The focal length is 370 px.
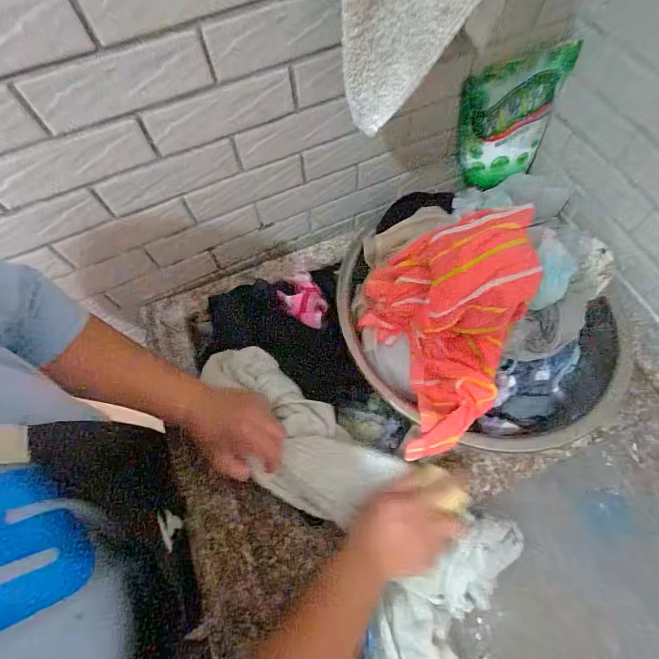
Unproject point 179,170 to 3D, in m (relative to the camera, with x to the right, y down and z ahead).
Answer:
(-0.160, -0.169, 0.393)

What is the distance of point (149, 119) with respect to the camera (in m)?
0.340

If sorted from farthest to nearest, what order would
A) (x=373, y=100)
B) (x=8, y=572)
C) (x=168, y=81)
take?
(x=373, y=100), (x=168, y=81), (x=8, y=572)

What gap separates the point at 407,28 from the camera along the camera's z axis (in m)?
0.297

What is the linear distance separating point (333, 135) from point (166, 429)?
387 millimetres

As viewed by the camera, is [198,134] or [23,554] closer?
[23,554]

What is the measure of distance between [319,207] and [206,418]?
331 millimetres

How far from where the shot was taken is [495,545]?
0.497 m

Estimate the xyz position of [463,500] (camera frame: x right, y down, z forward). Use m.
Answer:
(0.151, 0.193, 0.417)

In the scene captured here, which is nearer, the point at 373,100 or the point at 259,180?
the point at 373,100

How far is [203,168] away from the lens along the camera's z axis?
404mm

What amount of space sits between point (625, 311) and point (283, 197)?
49.4 cm

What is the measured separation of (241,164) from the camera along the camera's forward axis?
0.423 m

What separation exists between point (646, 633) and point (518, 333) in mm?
444

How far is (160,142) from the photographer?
36.2cm

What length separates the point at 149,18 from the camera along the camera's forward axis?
0.280 metres

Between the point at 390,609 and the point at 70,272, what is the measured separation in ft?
1.935

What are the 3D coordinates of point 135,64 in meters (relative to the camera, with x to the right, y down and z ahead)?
(-0.157, -0.215, 0.300)

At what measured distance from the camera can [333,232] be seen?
1.932 ft

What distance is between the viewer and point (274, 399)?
441 millimetres

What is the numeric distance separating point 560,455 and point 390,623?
317 mm

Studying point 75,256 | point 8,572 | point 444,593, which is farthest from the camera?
point 444,593

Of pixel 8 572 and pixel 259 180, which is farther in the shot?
pixel 259 180
